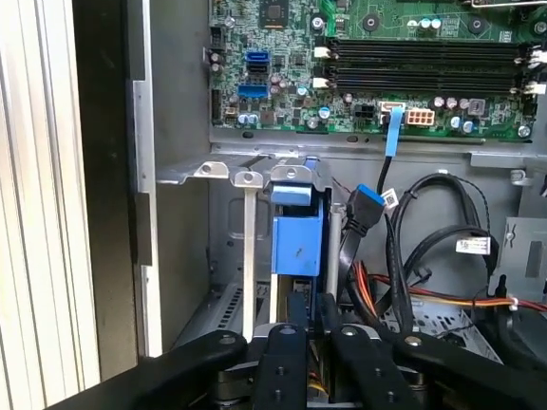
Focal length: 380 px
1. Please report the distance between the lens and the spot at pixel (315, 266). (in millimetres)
Approximately 168 mm
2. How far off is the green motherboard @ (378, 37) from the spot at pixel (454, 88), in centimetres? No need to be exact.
Approximately 7 cm
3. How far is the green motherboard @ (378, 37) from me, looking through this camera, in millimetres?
Approximately 274 mm
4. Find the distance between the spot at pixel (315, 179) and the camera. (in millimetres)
Approximately 162 mm
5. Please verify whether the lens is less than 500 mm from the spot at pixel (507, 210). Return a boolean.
True
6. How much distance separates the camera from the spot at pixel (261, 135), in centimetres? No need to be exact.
Approximately 31 cm
